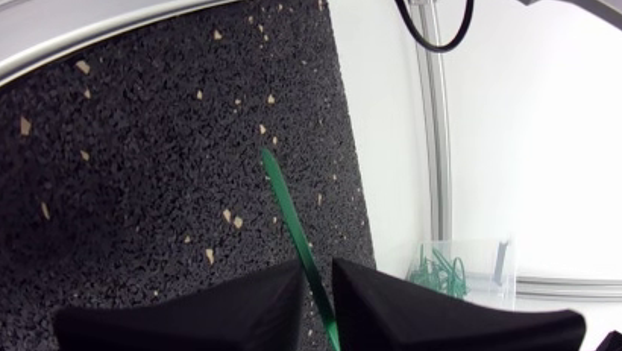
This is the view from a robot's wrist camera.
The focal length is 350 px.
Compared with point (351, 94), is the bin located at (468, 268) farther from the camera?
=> Yep
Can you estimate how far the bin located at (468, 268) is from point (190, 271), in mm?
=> Approximately 486 mm
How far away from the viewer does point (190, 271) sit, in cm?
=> Approximately 13.6 cm
